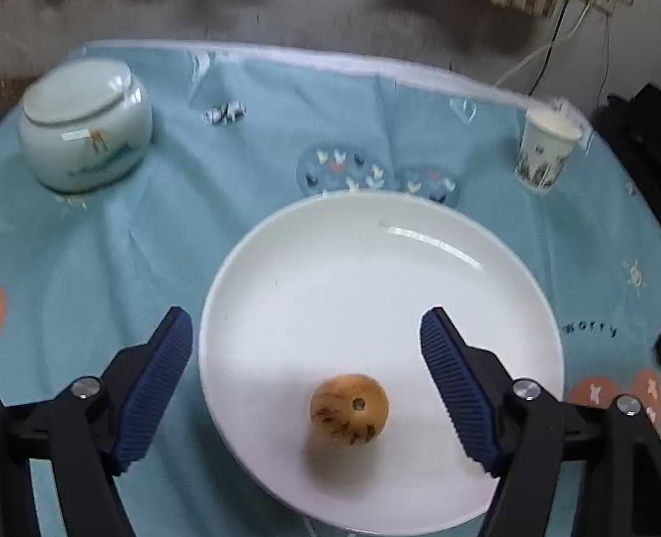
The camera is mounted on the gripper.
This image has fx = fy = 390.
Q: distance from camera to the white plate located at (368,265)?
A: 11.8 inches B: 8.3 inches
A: A: 11.8 inches
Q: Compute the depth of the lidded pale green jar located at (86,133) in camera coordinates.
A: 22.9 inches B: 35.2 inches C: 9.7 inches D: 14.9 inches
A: C: 9.7 inches
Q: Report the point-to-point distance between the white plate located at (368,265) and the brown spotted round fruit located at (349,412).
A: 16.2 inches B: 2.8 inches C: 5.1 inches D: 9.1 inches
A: C: 5.1 inches
